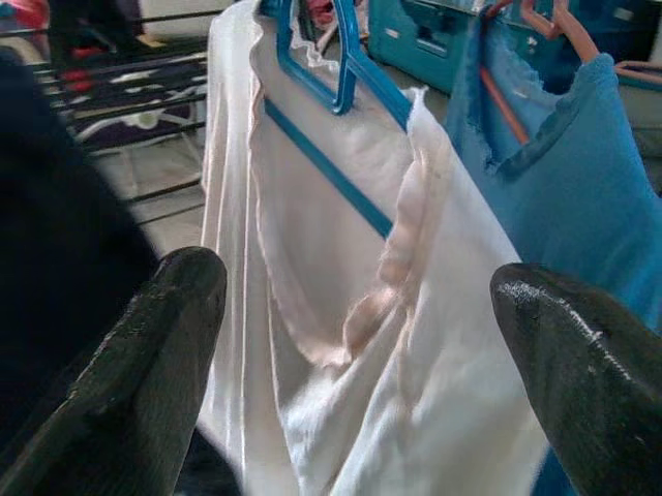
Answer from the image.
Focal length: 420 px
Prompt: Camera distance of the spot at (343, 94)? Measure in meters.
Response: 0.228 meters

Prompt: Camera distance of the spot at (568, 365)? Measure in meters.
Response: 0.071 meters

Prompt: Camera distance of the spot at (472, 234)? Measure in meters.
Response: 0.161 meters

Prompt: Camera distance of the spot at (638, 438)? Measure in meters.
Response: 0.058 meters

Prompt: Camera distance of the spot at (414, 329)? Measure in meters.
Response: 0.180 meters

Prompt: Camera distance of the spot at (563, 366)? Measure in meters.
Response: 0.072 meters

